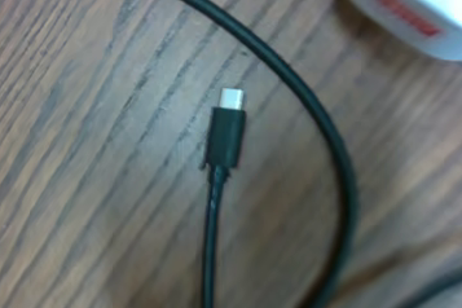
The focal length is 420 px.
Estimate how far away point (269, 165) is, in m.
0.151
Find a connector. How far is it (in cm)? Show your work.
Position in the image: (225, 133)
Opposite edges: (220, 166), (233, 89)
Size in pixels = √((233 - 220)² + (166 - 89)²) = 78 px
Physical size ≈ 2.7 cm
Depth = focal length · physical size / size in pixels = 420 · 2.7 / 78 = 14.5 cm
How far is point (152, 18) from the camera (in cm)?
15.0
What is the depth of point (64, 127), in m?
0.159
